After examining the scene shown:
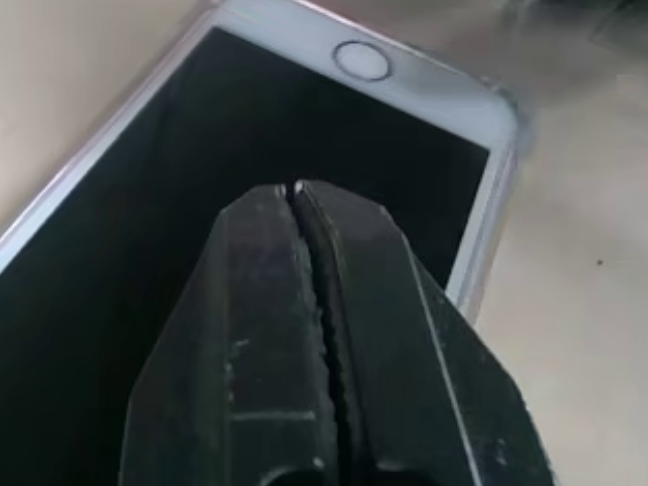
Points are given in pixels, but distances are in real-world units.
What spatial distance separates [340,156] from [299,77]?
0.018 meters

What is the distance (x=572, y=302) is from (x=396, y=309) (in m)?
0.063

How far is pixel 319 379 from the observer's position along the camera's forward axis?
64mm

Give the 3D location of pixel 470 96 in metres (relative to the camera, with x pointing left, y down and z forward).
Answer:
(-0.026, -0.026, 0.147)

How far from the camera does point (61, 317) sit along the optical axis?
98 millimetres

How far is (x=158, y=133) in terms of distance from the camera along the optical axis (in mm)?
121

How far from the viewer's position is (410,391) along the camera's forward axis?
63mm

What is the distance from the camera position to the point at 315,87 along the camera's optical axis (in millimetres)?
137

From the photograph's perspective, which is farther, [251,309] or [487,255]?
[487,255]

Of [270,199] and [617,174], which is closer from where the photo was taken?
[270,199]

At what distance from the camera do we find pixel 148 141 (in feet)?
0.393

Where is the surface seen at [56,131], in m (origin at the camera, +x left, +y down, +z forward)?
(0.040, -0.017, 0.117)

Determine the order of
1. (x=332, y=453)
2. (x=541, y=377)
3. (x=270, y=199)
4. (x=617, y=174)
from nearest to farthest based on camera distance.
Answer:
(x=332, y=453) → (x=270, y=199) → (x=541, y=377) → (x=617, y=174)

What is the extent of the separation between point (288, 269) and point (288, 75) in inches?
2.82

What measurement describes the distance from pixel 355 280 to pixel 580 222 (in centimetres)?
7.5

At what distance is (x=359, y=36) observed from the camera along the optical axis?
5.89 inches

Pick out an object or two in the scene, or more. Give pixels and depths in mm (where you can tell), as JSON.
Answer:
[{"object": "smartphone", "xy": [54, 319], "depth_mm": 97}, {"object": "clear plastic phone case", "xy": [514, 116]}]

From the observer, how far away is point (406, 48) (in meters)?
0.152
